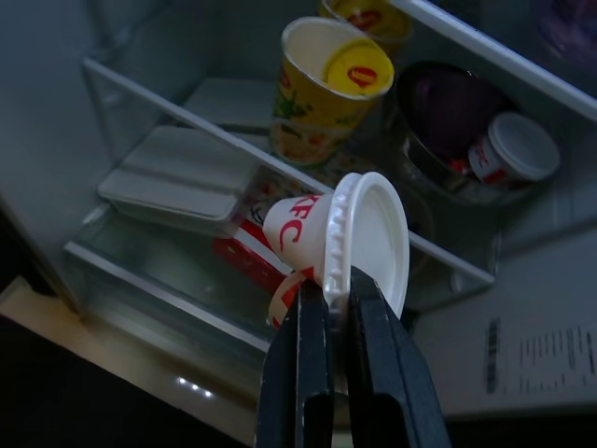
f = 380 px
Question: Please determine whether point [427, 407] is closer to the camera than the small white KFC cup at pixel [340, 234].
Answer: Yes.

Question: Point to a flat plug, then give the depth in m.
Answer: Not in view.

